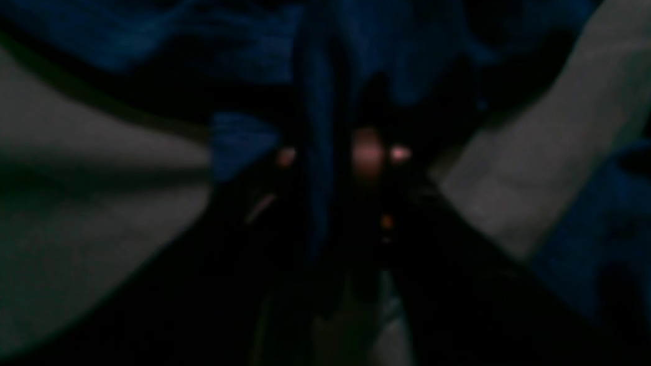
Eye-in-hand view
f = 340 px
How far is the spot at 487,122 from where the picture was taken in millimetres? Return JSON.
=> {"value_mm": 116}
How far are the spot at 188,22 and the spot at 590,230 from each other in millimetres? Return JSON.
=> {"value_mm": 152}
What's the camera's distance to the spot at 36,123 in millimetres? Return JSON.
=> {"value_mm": 106}
